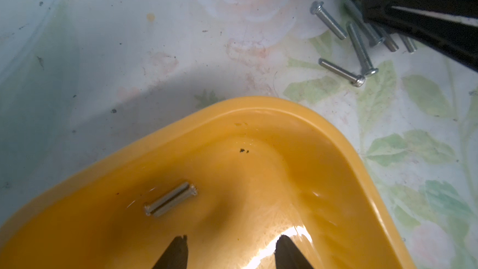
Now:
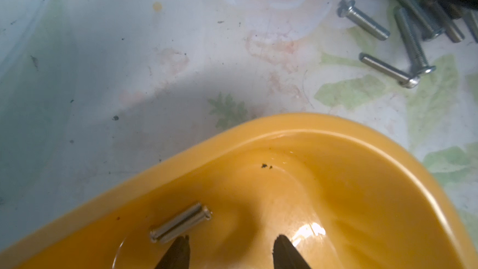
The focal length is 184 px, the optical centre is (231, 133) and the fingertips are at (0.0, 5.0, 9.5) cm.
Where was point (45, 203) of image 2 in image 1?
[48, 185]
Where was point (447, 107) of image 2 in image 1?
[389, 102]
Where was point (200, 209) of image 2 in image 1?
[188, 186]
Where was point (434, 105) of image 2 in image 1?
[378, 101]
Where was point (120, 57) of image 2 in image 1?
[118, 59]
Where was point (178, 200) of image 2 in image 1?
[168, 178]
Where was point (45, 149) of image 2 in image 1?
[50, 138]
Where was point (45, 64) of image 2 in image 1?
[50, 63]
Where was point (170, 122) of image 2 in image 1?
[162, 114]
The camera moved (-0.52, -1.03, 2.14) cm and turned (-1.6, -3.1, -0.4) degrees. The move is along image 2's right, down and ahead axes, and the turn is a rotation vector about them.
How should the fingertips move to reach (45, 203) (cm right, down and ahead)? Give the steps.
Same point in image 1: (48, 185)
Lens distortion: small
Corrected for the turn = (48, 185) rotated by (1.6, 3.1, 0.4) degrees = (68, 176)
Shift in y = 176 - 203 = -27 px
Pixels from centre = 176 - 133 = 43 px
Depth = (focal length * move down - pixels from centre * move ahead) / shift = (184 * (-1.03) - 43 * 2.14) / (-27) = (-189.52 - 92.02) / (-27) = -281.54 / (-27) = 10.4 cm
Right of the camera: about -10.5 cm
Down from the camera: about 3.6 cm
From the fingertips = (right, down, depth) - fingertips = (-10.5, 3.6, 10.4) - (0.0, 5.0, 9.5) = (-10.5, -1.4, 0.9) cm
Would the fingertips close on that exact spot? no
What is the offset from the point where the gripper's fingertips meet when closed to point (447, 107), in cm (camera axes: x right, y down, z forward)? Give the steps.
Same point in image 1: (389, 102)
Lens distortion: small
Corrected for the turn = (389, 102) rotated by (1.6, 3.1, 0.4) degrees = (408, 96)
Shift in x = 408 - 447 = -39 px
Pixels from centre = 408 - 231 = 177 px
Depth = (focal length * move right - pixels from centre * move ahead) / shift = (184 * (-0.52) - 177 * 2.14) / (-39) = (-95.68 - 378.78) / (-39) = -474.46 / (-39) = 12.2 cm
Right of the camera = (x - centre x) * depth / focal length = (447 - 231) * 12.2 / 184 = 14.3 cm
Down from the camera = (y - centre y) * depth / focal length = (107 - 133) * 12.2 / 184 = -1.7 cm
From the fingertips = (right, down, depth) - fingertips = (14.3, -1.7, 12.2) - (0.0, 5.0, 9.5) = (14.3, -6.7, 2.7) cm
Would the fingertips close on that exact spot? no
